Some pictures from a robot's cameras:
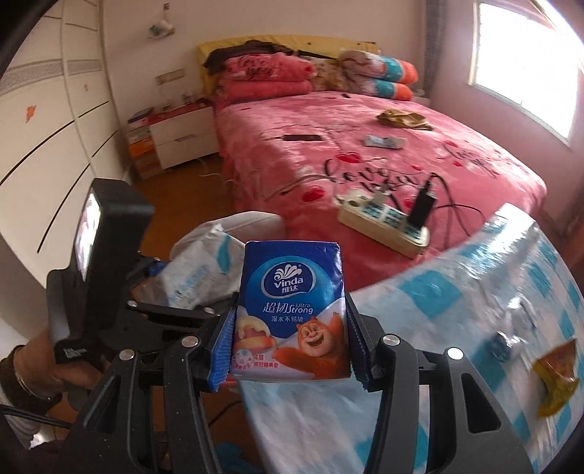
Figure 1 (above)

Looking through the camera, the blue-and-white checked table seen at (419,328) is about 16.5 cm away.
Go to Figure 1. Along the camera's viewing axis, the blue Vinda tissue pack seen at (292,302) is 9.6 cm out.
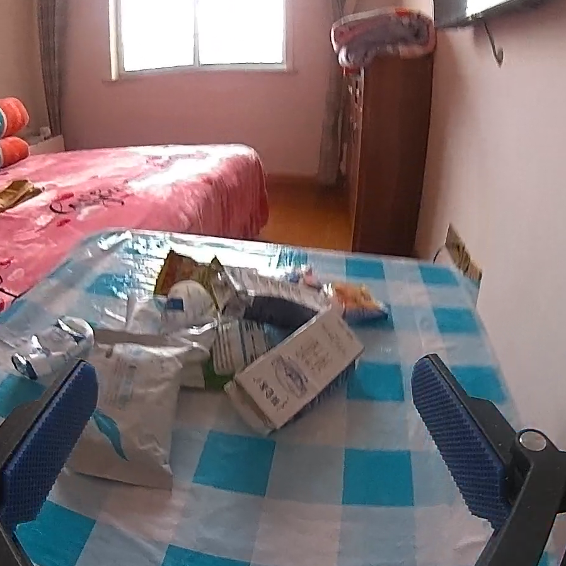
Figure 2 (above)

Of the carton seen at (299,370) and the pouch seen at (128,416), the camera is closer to the pouch.
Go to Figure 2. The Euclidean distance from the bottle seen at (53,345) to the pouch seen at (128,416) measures 13.9 cm.
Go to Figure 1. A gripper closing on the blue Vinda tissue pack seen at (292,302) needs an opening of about 4.9 cm.
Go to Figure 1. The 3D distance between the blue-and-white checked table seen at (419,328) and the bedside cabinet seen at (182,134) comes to 177.4 cm.
